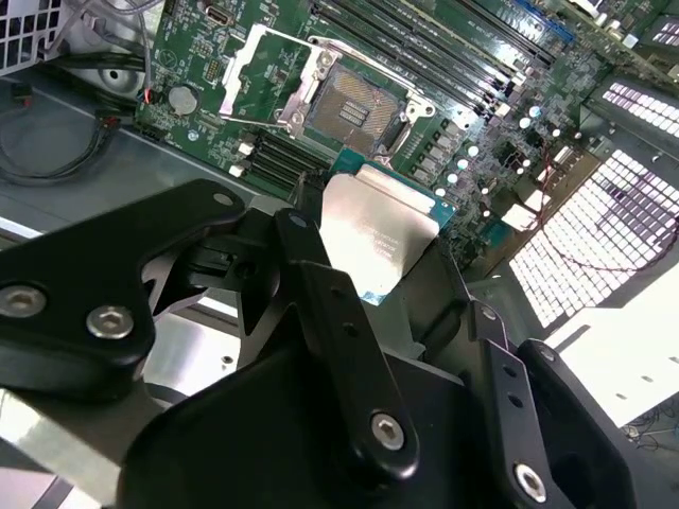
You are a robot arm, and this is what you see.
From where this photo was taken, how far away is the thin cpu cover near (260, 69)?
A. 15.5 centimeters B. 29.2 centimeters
B.
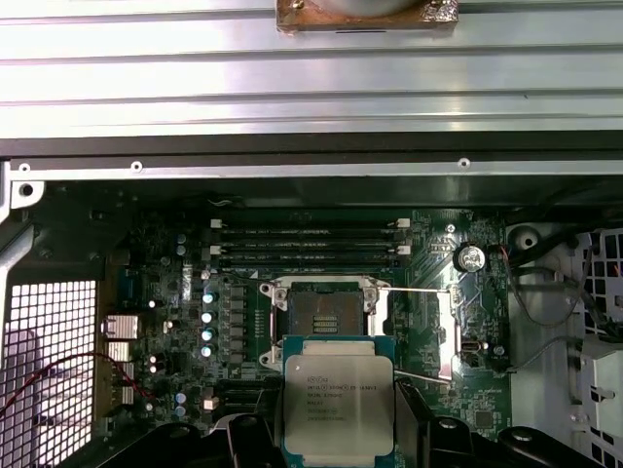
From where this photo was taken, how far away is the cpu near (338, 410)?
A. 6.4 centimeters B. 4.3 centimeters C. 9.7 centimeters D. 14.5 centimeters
D.
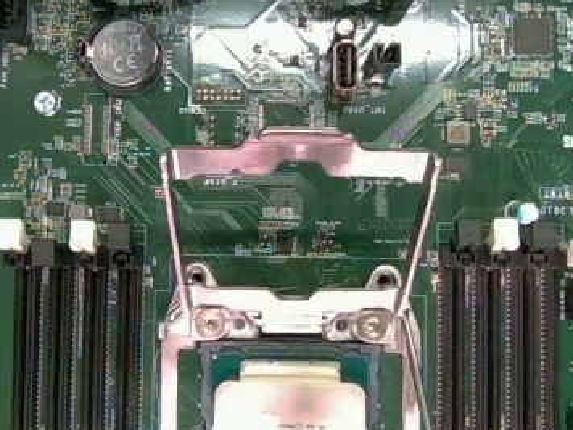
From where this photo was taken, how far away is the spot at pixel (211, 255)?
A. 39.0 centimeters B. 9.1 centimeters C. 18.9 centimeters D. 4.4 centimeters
C.
